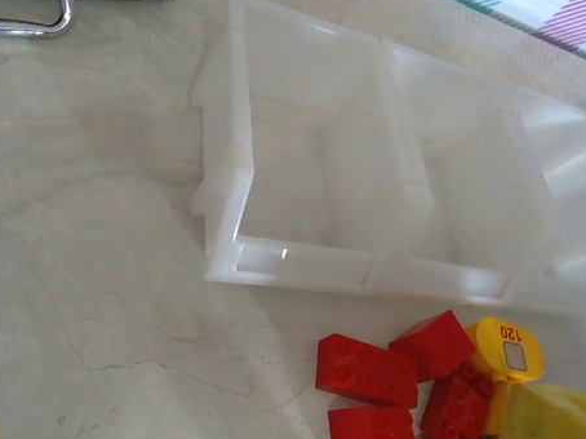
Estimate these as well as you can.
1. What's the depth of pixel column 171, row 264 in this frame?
30.3 cm
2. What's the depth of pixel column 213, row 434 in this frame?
27.2 cm
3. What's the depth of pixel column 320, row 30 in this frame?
35.2 cm
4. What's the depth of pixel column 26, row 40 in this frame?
32.1 cm
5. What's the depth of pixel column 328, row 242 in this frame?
37.2 cm
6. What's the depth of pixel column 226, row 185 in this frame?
26.9 cm
